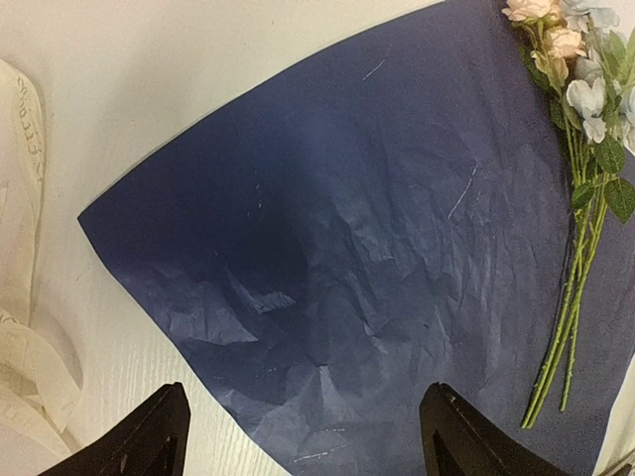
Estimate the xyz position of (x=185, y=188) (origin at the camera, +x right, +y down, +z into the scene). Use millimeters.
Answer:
(-67, -23, 172)

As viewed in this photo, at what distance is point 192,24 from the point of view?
6.92 inches

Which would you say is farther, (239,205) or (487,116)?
(487,116)

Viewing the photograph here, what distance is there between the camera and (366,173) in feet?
0.663

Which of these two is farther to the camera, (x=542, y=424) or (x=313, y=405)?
(x=542, y=424)

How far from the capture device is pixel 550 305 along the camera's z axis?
0.252 meters

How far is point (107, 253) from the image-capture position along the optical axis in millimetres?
159

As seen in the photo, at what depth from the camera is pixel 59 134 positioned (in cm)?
15.2

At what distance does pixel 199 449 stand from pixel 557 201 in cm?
35.2

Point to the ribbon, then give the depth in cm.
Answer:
(25,337), 14.1 cm

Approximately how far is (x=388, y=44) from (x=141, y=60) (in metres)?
0.167

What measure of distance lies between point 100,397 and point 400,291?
0.194 meters

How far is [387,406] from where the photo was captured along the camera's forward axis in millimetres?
201

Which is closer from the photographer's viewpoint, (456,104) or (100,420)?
(100,420)

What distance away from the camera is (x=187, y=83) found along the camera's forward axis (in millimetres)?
174

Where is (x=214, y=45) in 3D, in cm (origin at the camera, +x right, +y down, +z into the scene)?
(-5.7, -11.4, 17.9)

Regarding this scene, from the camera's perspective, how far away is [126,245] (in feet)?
0.533

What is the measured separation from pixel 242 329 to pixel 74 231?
0.357ft
